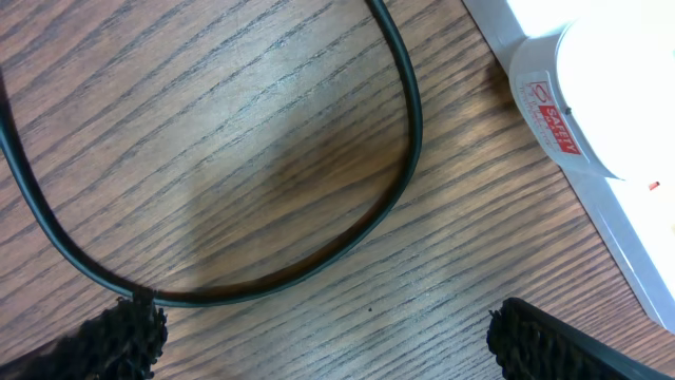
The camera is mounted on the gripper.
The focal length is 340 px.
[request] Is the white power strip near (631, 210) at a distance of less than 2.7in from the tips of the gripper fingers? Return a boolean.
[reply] False
